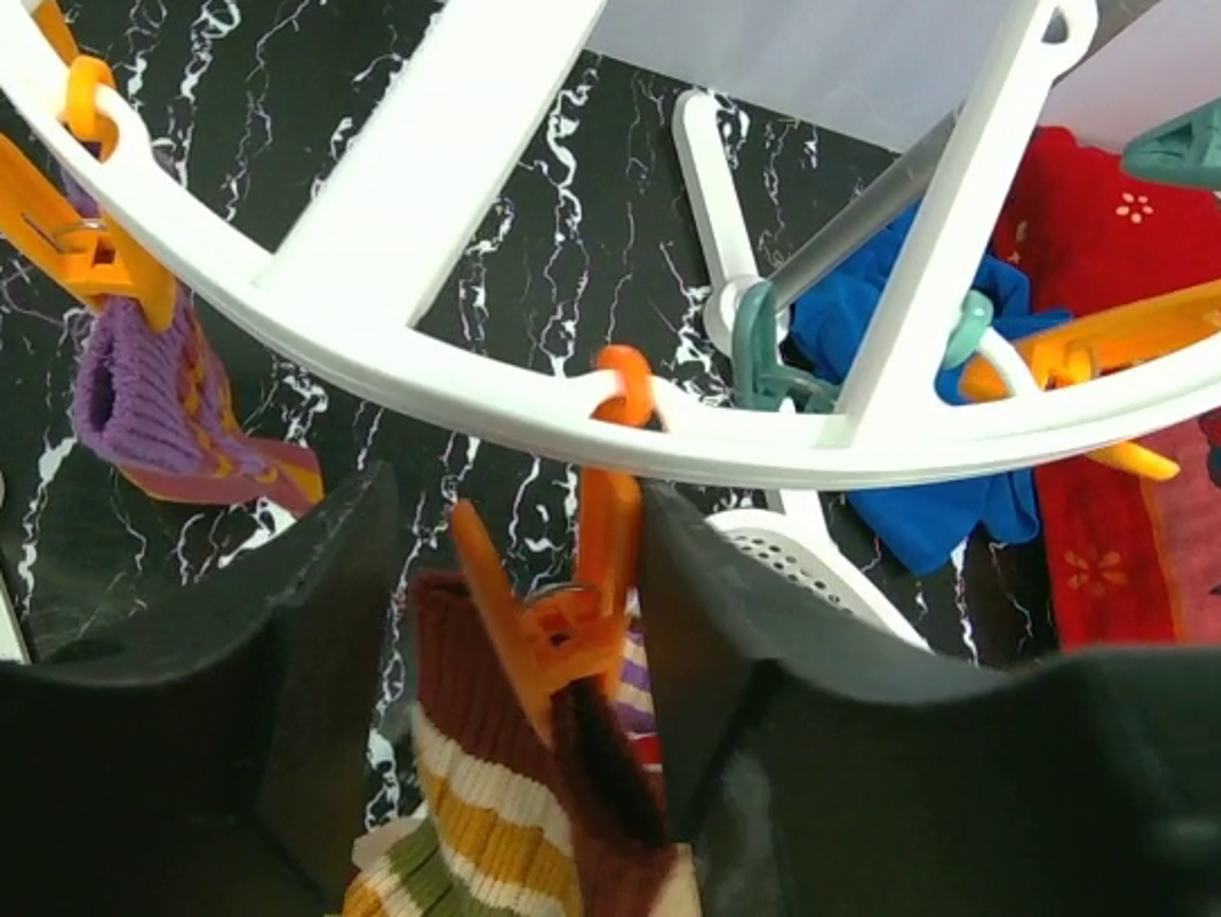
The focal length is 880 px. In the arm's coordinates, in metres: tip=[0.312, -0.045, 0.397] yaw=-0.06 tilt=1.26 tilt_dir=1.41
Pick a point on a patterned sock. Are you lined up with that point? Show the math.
Patterned sock: pixel (537, 832)
Where the gripper would land if lowered vertically: (516, 498)
Offset right in the picture ≈ 0.017 m
Offset up in the picture ≈ -0.056 m
Picture right, in the arm's axes = (cos(yaw), sin(yaw)) = (cos(-0.06), sin(-0.06)) = (0.998, -0.060)
Picture up, in the arm's axes = (-sin(yaw), cos(yaw)) = (0.060, 0.998)
Move = offset right × picture right + offset up × picture up = 0.017 × (0.998, -0.060) + (-0.056) × (0.060, 0.998) = (0.014, -0.057) m
Goal = tip + move = (0.312, -0.045) + (0.014, -0.057) = (0.326, -0.102) m
Distance to move = √(0.014² + (-0.057)²) = 0.059 m
Lined up (within 0.02 m)? 0.059 ≥ 0.02, so no
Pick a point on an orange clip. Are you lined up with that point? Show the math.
Orange clip: pixel (557, 640)
Where the gripper would land if lowered vertically: (516, 498)
Offset right in the picture ≈ 0.007 m
Offset up in the picture ≈ -0.024 m
Picture right, in the arm's axes = (cos(yaw), sin(yaw)) = (cos(-0.06), sin(-0.06)) = (0.998, -0.060)
Picture up, in the arm's axes = (-sin(yaw), cos(yaw)) = (0.060, 0.998)
Move = offset right × picture right + offset up × picture up = 0.007 × (0.998, -0.060) + (-0.024) × (0.060, 0.998) = (0.006, -0.024) m
Goal = tip + move = (0.312, -0.045) + (0.006, -0.024) = (0.318, -0.069) m
Distance to move = √(0.006² + (-0.024)²) = 0.025 m
Lined up (within 0.02 m)? 0.025 ≥ 0.02, so no
